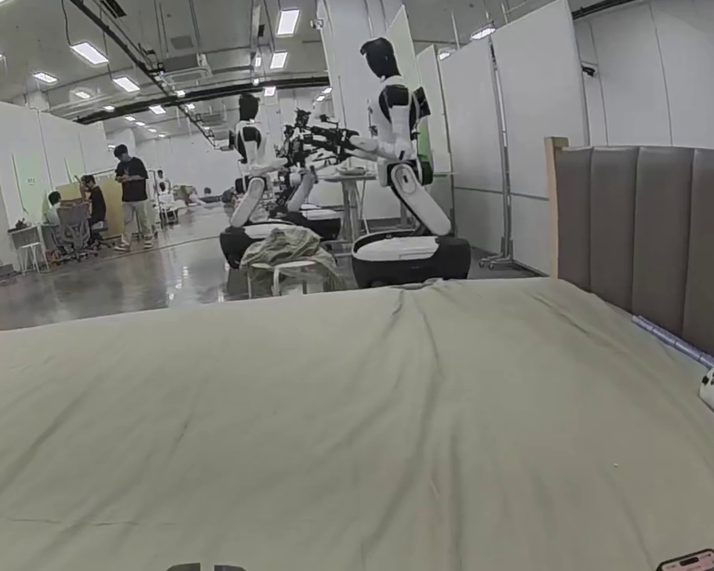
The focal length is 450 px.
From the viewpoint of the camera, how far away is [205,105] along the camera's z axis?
7.642 metres

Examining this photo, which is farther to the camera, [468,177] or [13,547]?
[468,177]

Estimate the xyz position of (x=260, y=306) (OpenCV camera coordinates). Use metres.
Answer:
(-0.228, 0.048, 1.048)

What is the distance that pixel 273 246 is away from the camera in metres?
1.638

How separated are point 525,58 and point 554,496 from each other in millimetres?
3236

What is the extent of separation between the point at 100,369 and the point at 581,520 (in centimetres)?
74.3

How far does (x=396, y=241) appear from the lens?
8.957 ft

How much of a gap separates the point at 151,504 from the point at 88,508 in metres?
0.067

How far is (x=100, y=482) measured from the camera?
1.224ft

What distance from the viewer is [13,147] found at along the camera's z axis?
5918 mm

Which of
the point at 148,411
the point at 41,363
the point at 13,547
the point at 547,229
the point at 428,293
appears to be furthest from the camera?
the point at 547,229

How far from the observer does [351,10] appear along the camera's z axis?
5.773m

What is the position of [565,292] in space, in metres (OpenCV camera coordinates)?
(0.520, -0.004, 1.068)

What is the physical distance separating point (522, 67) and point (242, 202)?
2634 mm

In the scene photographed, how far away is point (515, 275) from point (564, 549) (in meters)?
3.218

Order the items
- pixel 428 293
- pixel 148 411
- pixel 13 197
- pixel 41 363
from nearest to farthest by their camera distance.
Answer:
1. pixel 148 411
2. pixel 41 363
3. pixel 428 293
4. pixel 13 197

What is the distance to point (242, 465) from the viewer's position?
0.423m

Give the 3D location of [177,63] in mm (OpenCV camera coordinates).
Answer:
(-3040, -4463, 7653)

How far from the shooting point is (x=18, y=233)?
5.780 m

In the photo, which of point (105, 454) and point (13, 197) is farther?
point (13, 197)

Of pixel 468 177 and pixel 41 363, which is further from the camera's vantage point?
pixel 468 177

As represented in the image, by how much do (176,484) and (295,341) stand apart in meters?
0.422

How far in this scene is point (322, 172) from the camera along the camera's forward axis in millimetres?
5118
